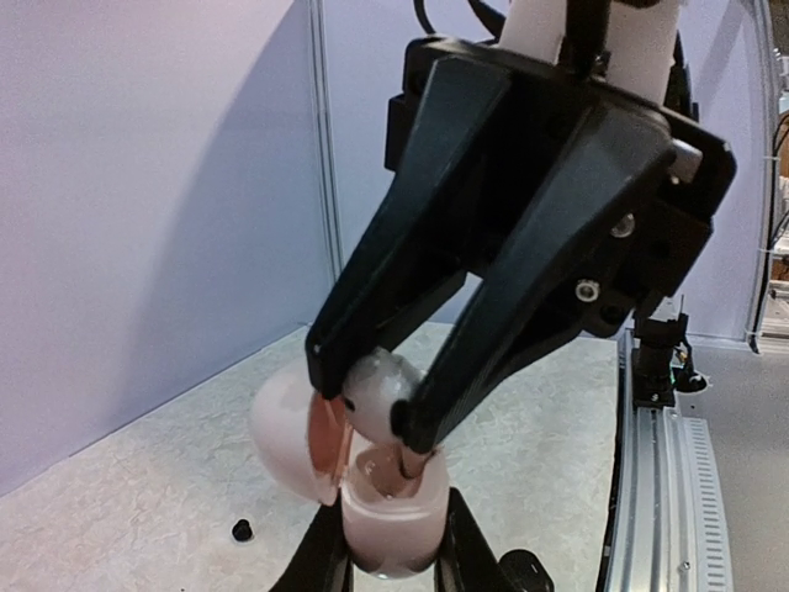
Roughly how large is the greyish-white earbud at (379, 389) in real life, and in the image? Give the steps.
Real span ≈ 1.5 cm
Endpoints: (362, 434), (393, 353)
Apparent span = √((393 - 362)² + (434 - 353)²) = 87 px
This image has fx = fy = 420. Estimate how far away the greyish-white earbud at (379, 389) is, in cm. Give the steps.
Depth = focal length · real span / apparent span = 420 · 1.5 / 87 = 7.2 cm
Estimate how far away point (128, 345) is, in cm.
61.7
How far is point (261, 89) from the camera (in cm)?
83.9
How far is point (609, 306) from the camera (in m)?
0.113
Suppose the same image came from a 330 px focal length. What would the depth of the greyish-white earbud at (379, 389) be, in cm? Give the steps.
Depth = focal length · real span / apparent span = 330 · 1.5 / 87 = 5.7 cm
